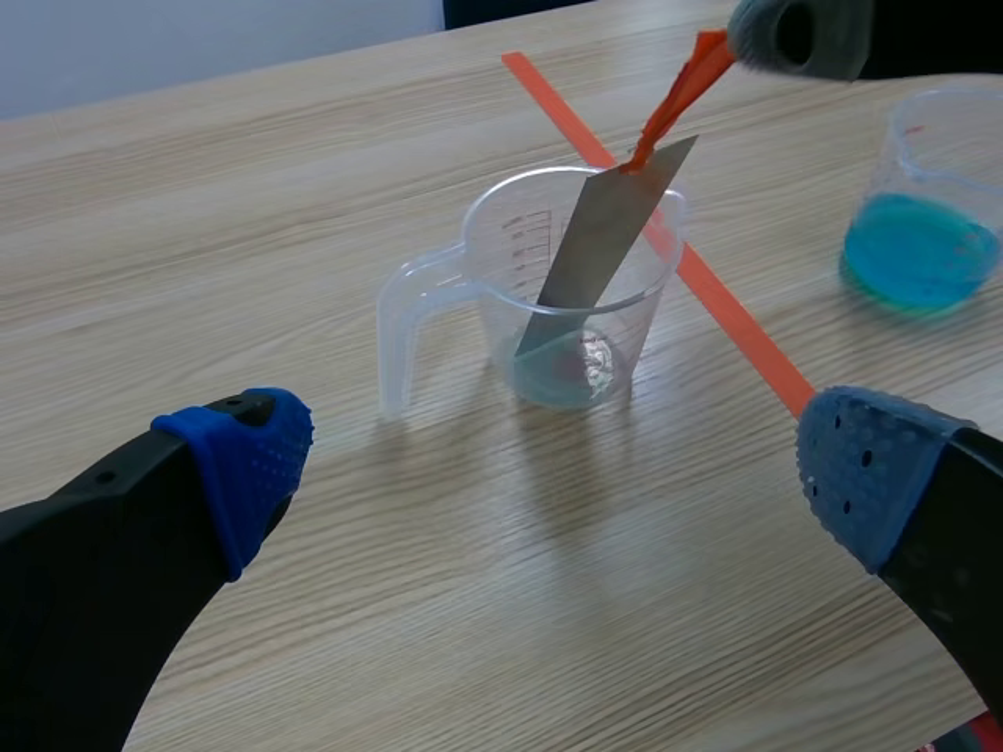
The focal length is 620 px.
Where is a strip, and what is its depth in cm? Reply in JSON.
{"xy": [754, 343], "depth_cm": 33.2}
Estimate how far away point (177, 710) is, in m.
0.23
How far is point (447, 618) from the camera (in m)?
0.25
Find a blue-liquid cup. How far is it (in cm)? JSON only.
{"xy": [925, 231], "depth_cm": 30.6}
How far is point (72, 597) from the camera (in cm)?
6.5
